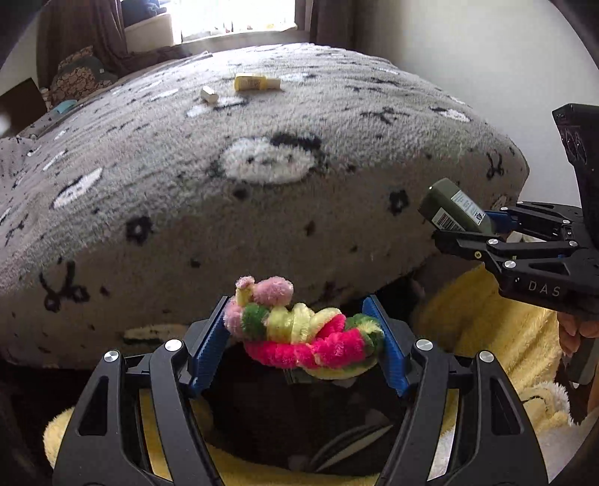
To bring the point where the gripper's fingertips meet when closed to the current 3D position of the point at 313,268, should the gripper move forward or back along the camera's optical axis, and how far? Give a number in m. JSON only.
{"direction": "forward", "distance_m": 0.098}

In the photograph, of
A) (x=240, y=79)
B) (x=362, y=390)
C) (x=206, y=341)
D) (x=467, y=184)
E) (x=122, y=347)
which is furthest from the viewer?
(x=362, y=390)

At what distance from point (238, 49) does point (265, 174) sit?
139.7 centimetres

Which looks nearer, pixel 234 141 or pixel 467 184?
pixel 234 141

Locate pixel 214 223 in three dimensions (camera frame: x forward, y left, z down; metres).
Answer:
(0.175, 0.069, -0.014)

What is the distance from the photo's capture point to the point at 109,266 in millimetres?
150

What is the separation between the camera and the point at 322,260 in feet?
0.736

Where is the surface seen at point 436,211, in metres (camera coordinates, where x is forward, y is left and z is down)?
(0.146, -0.099, -0.021)

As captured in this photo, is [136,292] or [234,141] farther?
[234,141]

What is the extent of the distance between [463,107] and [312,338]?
61.3 centimetres

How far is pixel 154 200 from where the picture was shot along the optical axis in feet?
0.555

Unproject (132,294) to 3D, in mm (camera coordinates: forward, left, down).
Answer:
(164, 152, 49)

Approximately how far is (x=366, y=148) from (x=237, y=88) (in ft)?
0.920

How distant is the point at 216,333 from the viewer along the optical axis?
0.087 metres

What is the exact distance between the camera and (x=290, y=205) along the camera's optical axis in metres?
0.190

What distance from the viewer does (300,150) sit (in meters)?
0.204

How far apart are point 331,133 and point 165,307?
0.786 ft

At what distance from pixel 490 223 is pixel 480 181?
0.647ft

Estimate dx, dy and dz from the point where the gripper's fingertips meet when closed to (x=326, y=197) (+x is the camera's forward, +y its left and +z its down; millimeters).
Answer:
(68, -23, -72)

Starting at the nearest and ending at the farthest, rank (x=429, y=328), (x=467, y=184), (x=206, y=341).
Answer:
(x=206, y=341), (x=467, y=184), (x=429, y=328)

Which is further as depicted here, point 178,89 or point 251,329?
point 178,89

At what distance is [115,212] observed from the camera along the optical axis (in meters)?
0.161

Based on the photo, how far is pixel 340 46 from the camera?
4.381 feet

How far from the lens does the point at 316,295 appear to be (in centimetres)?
27.2

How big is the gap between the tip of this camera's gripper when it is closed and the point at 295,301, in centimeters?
13.6

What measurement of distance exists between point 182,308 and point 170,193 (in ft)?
0.349

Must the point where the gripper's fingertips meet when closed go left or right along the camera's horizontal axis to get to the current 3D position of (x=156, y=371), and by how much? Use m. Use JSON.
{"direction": "left", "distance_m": 0.045}
